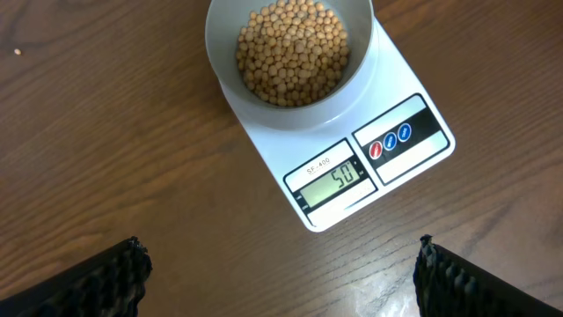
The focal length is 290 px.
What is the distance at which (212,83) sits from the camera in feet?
0.965

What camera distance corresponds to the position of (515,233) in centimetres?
24.9

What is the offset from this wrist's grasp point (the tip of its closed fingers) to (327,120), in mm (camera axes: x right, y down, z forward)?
(38, -66, 144)

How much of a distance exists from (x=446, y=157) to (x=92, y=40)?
388mm

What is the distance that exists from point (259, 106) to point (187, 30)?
162mm

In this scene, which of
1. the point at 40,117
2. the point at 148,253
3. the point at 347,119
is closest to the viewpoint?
the point at 347,119

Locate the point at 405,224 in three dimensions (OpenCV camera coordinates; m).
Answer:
(0.112, 0.060, 0.263)

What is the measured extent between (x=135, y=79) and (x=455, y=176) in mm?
336

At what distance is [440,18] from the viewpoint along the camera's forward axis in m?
0.264

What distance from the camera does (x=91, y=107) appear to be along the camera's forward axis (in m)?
0.313

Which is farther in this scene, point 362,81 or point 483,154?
point 483,154

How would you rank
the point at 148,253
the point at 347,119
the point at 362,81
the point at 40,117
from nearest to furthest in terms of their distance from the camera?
the point at 362,81, the point at 347,119, the point at 148,253, the point at 40,117

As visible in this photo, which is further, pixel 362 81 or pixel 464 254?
pixel 464 254

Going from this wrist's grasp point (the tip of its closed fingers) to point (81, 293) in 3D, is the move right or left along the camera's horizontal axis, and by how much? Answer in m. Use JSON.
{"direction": "left", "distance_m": 0.047}

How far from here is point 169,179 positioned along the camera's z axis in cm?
29.8

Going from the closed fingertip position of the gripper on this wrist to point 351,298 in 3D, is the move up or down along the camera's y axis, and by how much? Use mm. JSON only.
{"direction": "down", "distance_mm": 97}

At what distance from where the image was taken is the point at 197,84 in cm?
29.6

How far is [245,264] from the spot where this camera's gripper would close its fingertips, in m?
0.204

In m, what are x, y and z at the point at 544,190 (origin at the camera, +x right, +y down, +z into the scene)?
(0.228, 0.028, 0.247)

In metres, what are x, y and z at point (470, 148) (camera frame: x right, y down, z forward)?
(0.169, -0.010, 0.257)

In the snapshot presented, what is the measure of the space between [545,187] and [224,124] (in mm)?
298

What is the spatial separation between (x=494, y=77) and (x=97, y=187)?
0.411 m

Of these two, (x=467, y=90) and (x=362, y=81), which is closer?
(x=362, y=81)

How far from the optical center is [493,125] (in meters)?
0.255

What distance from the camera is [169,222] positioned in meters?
0.296

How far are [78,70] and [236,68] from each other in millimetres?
210

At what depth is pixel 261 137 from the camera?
26.2 cm
